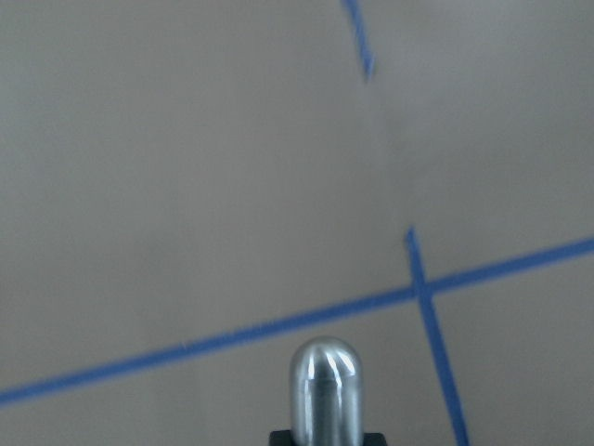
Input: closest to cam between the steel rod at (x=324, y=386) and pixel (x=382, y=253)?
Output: steel rod at (x=324, y=386)
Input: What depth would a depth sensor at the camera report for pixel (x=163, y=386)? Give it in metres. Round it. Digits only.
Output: 0.35
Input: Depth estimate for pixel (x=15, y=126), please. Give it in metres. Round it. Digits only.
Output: 0.41
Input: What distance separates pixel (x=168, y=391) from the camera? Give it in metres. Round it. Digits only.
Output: 0.34
